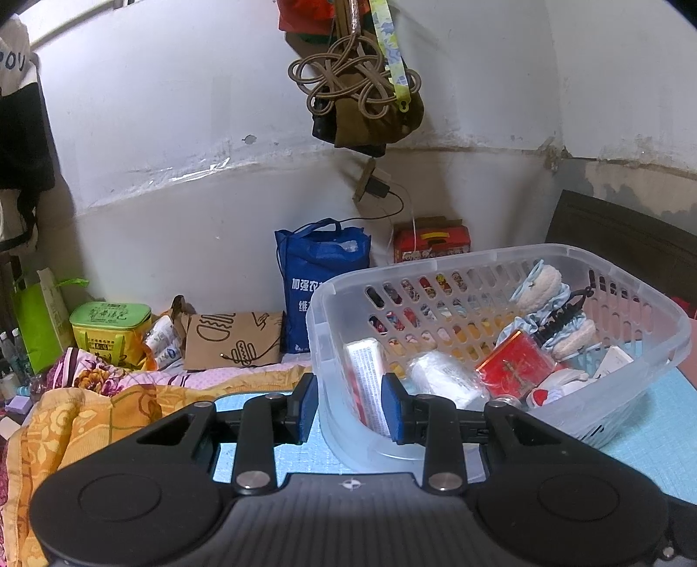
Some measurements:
Q1. how far the olive pouch at (375, 122) from the green-lidded yellow box at (109, 329)
No need to be exact.
A1. Around 903 mm

Q2. Can you tell me whether the red carton at (431, 238) or the olive pouch at (375, 122) is closer to the camera?
A2. The olive pouch

Q3. In this image, which is closer: the green-lidded yellow box at (109, 329) or the surface at (394, 107)?
A3. The surface at (394, 107)

Q4. Find the depth of the brown paper bag at (233, 340). No need to be exact.
A4. Around 938 mm

Q5. From this vantage point, how far off is the white wall at (174, 131)? No need to be exact.
A5. Around 726 mm

